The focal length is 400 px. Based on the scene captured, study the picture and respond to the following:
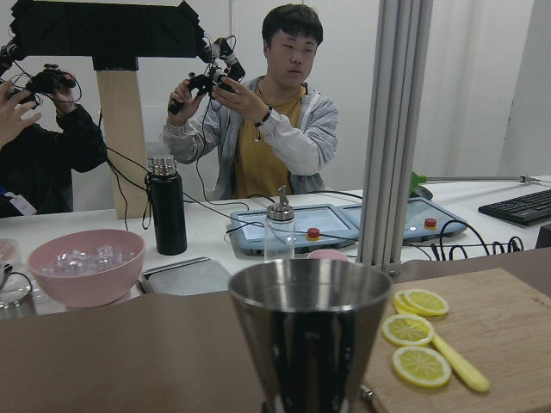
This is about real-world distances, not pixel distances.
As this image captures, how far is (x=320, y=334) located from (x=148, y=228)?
94.6cm

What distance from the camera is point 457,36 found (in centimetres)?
229.4

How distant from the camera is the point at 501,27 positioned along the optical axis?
2093 mm

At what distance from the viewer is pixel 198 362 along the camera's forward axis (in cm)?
45.3

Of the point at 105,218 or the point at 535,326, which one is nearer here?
the point at 535,326

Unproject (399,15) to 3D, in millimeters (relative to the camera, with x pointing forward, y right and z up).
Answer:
(496, 153, 240)

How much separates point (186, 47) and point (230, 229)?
0.48 m

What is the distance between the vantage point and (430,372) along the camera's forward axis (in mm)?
410

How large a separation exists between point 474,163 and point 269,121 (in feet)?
5.48

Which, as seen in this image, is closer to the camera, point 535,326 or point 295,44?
point 535,326

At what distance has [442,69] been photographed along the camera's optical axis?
236.3 cm

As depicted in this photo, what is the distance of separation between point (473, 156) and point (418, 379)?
226.9cm

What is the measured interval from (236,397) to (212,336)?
0.10m

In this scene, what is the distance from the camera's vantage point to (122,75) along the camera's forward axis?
0.99 metres

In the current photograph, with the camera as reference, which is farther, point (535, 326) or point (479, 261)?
point (479, 261)

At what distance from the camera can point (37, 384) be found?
1.374ft

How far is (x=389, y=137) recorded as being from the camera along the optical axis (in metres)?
0.55

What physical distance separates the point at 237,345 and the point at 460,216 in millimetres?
911

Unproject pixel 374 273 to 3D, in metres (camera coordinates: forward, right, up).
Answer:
(0.207, 0.051, -0.033)

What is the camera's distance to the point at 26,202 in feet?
3.82

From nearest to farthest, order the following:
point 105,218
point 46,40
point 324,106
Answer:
point 46,40
point 105,218
point 324,106

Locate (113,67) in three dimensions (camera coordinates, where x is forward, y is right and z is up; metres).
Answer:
(0.982, -0.400, 0.347)

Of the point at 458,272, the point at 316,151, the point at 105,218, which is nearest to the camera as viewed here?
the point at 458,272
